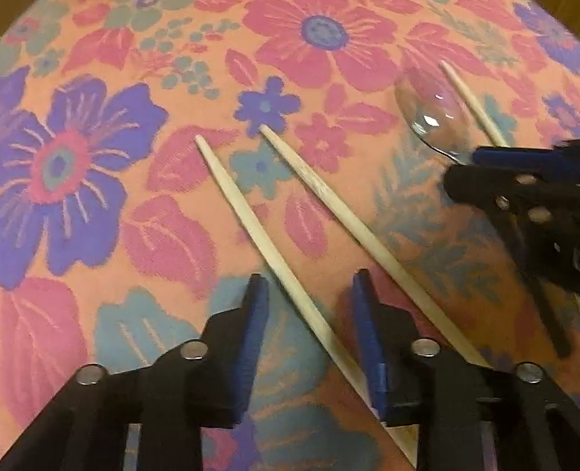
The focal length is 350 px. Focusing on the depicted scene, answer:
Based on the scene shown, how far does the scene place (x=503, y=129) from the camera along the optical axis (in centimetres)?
17.4

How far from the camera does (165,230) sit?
14.2 centimetres

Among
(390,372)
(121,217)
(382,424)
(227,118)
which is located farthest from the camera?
(227,118)

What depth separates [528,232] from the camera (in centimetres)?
8.3

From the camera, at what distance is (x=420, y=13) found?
211 mm

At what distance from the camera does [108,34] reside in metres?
0.185

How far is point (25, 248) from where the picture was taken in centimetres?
13.3

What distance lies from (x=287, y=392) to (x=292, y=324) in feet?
0.088

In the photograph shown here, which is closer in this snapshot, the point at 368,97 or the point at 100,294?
the point at 100,294

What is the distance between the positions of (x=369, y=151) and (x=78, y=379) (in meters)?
0.149

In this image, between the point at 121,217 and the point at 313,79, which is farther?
the point at 313,79

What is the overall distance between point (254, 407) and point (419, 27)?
9.79 inches

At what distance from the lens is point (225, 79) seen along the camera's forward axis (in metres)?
0.173

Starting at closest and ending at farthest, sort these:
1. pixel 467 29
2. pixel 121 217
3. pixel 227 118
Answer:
pixel 121 217 → pixel 227 118 → pixel 467 29

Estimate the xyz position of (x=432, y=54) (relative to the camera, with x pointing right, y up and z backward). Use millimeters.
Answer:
(93, 117, -193)

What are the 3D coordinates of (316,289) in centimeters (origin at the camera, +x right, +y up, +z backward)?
(1.0, -2.1, -13.7)

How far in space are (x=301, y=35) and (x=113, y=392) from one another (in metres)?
0.206

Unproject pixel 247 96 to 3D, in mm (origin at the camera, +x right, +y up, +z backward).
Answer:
(-23, 71, -169)

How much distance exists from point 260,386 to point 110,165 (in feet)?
0.392

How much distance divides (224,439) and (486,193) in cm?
14.1

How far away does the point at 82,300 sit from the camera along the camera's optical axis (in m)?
0.128

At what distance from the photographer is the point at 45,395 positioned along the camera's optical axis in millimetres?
112

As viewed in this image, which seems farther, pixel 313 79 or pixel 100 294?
pixel 313 79
